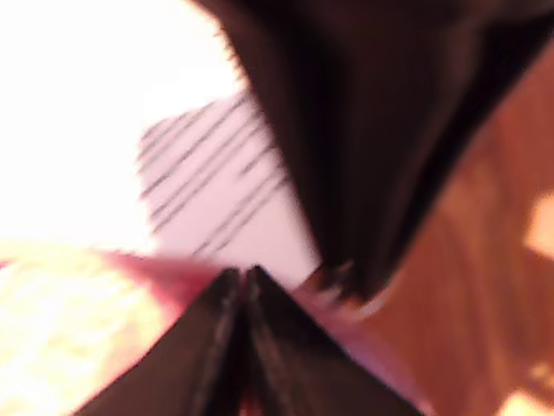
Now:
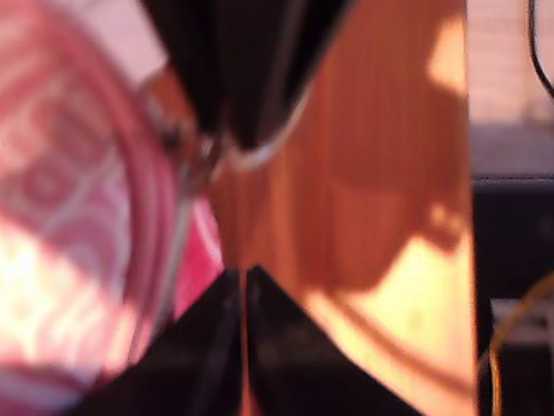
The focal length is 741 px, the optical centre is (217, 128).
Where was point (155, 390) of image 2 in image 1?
on the gripper
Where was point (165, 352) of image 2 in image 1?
on the gripper
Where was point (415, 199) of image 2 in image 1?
out of view
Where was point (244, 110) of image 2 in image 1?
moved
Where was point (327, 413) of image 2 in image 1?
on the gripper
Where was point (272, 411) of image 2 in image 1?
on the gripper
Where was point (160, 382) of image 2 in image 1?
on the gripper
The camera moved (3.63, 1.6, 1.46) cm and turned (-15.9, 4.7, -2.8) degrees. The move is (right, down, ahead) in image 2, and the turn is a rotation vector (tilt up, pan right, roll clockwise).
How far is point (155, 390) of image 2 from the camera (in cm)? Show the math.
Match in image 1: it moves with the camera, so can't triangulate
Depth ≈ 8.9 cm
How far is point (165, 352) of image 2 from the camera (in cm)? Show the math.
Match in image 1: it moves with the camera, so can't triangulate
Depth ≈ 9.9 cm
